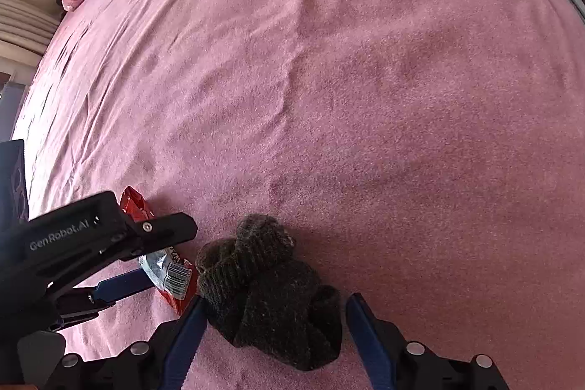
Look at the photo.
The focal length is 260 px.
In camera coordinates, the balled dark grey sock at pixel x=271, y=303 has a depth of 4 inches.
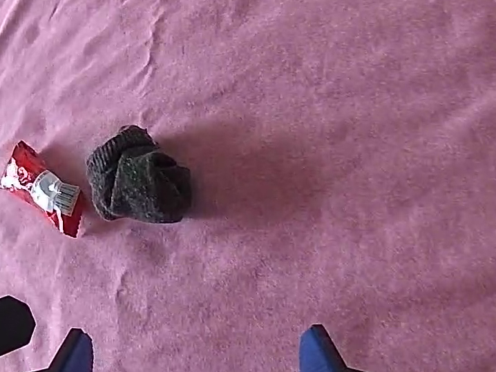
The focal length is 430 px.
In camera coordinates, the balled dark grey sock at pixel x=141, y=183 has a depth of 10 inches.
